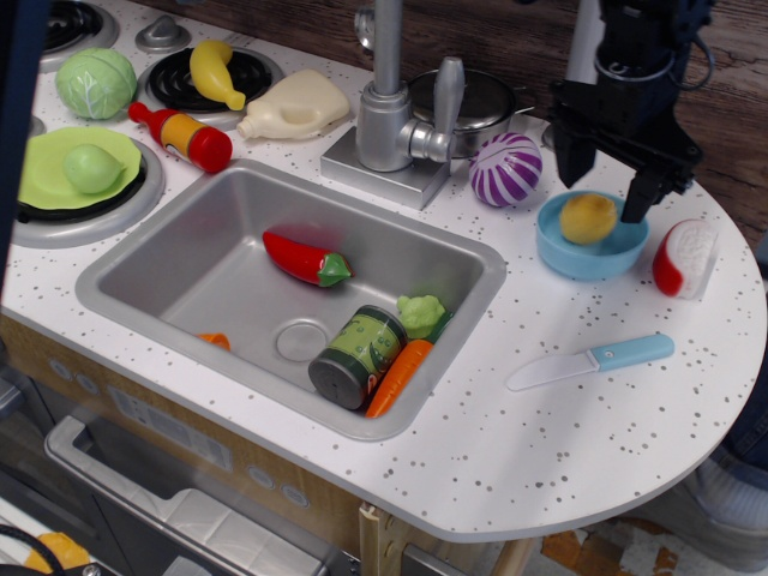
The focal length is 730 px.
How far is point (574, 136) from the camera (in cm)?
44.9
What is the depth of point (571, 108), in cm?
44.8
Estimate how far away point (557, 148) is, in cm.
46.4
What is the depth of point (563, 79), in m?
0.448
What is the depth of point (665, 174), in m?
0.418
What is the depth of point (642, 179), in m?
0.423
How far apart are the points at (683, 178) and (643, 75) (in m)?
0.071
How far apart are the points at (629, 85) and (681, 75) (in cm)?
5.2
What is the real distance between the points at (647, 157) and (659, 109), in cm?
2.8
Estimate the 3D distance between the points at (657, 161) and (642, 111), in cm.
3.3
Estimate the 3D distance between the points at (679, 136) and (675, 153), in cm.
1.3
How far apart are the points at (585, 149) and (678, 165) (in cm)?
6.5
